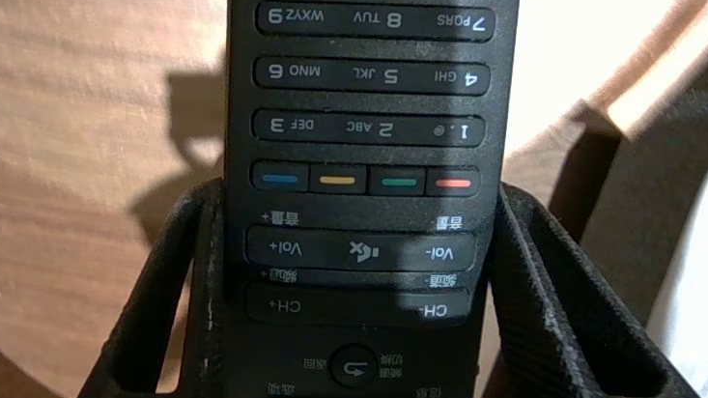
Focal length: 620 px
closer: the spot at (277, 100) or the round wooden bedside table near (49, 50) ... The spot at (277, 100)
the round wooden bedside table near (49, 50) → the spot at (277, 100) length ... 17.7 centimeters
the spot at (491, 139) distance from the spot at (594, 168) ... 73.5 centimeters
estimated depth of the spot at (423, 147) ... 9.2 centimeters
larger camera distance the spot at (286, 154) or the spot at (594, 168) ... The spot at (594, 168)
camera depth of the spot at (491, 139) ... 9.2 centimeters
